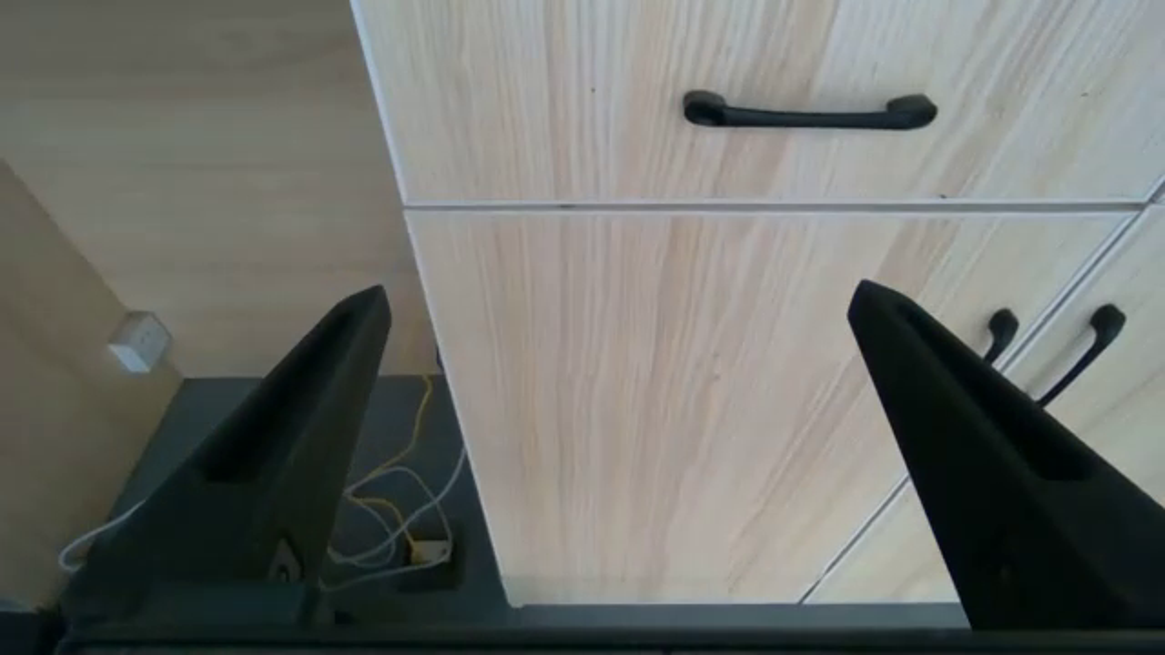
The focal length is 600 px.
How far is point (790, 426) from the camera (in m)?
0.580
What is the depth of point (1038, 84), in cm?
34.0
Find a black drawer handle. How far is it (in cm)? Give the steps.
Position in the image: (812, 120)
Opposite edges: (683, 107), (936, 113)
Span in pixels = √((936 − 683)² + (113 − 107)²) = 253 px
True span ≈ 14.4 cm
Distance = focal length × true span ÷ span in pixels = 600 × 14.4 ÷ 253 = 34.2 cm
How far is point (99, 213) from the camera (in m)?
0.963
